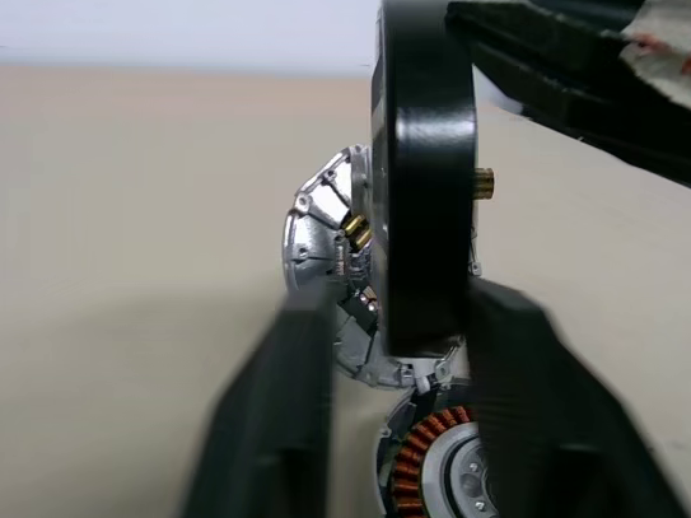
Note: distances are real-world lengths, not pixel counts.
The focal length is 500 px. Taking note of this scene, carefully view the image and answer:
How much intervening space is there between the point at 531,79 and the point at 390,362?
115 mm

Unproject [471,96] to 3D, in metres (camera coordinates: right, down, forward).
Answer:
(0.022, -0.029, 0.087)

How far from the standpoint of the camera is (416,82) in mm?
86

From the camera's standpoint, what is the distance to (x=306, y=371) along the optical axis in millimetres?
71

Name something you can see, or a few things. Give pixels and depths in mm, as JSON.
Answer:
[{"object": "motor housing", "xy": [423, 477], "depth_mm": 147}, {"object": "silvery ribbed lid", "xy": [316, 218], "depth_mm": 172}]

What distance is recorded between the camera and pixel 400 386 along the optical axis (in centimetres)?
17.2

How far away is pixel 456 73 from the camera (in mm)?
87

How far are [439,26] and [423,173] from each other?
3.0cm

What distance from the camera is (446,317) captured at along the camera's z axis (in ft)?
0.30

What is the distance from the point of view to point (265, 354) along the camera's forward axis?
0.07 m

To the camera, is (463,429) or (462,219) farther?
(463,429)

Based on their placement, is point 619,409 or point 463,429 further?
point 463,429

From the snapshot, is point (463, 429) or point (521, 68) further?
point (463, 429)

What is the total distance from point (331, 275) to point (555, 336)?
0.10m

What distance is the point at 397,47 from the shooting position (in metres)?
0.09

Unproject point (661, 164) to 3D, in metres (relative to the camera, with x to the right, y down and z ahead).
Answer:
(0.045, -0.013, 0.069)

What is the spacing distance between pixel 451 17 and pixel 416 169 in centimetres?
3.1

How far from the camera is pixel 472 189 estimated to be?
85 millimetres
